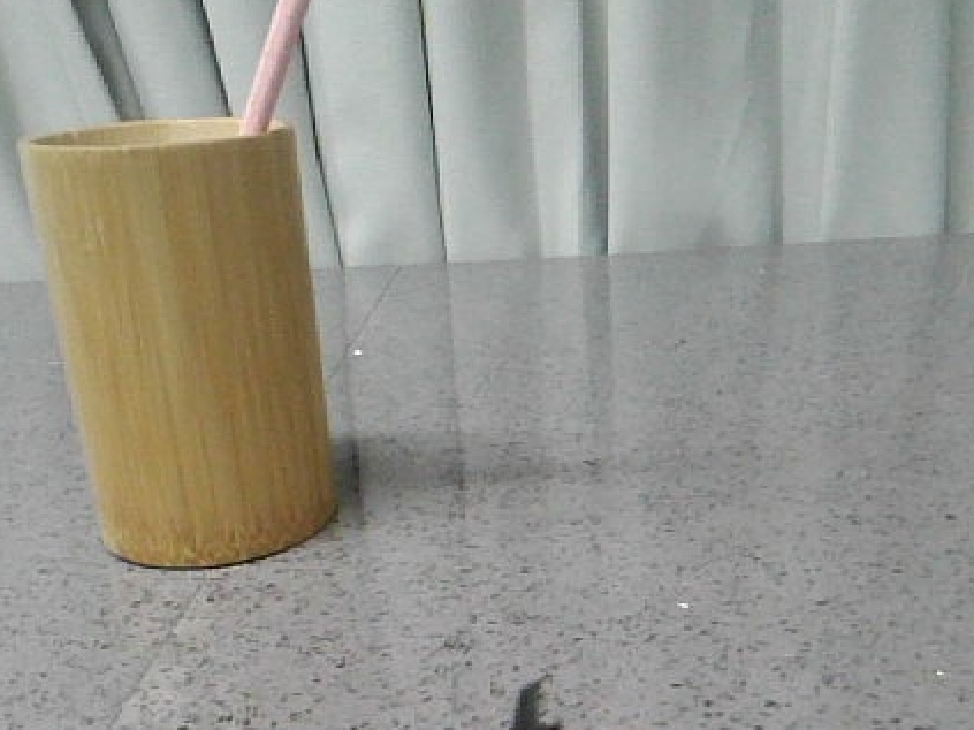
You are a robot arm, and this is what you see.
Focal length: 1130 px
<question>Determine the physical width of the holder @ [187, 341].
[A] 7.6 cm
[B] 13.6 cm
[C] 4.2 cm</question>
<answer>[A] 7.6 cm</answer>
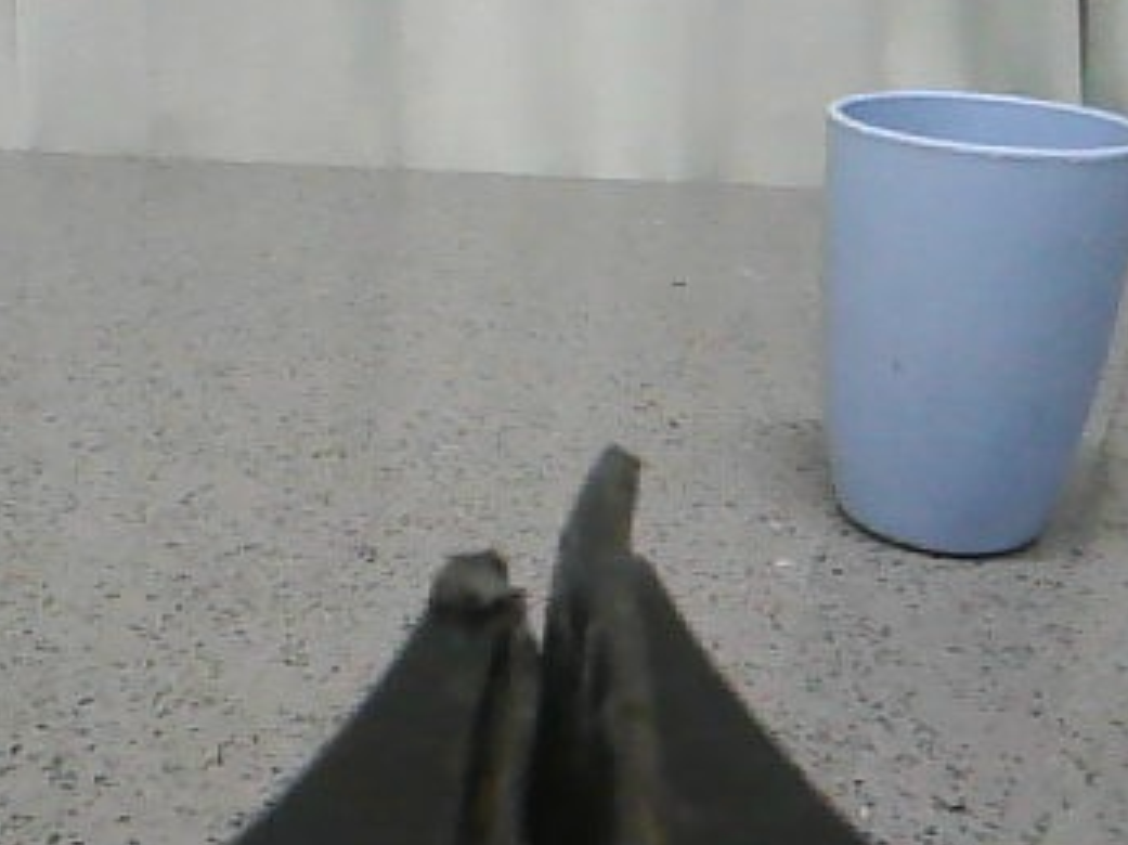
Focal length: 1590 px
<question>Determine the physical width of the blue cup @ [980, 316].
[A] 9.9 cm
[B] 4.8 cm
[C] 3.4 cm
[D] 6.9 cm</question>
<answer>[D] 6.9 cm</answer>
